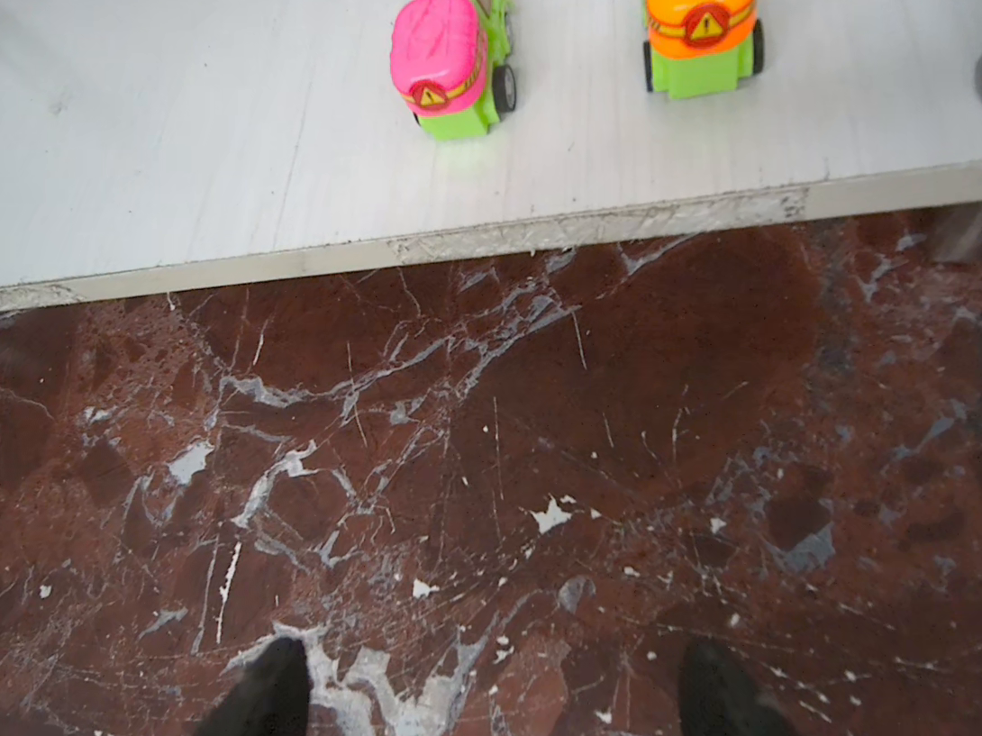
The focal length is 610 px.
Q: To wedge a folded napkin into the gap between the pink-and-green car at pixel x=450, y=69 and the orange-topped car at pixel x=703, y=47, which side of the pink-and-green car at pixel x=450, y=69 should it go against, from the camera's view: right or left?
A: Right
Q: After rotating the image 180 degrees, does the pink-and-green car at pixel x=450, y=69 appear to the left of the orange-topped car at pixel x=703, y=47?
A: No
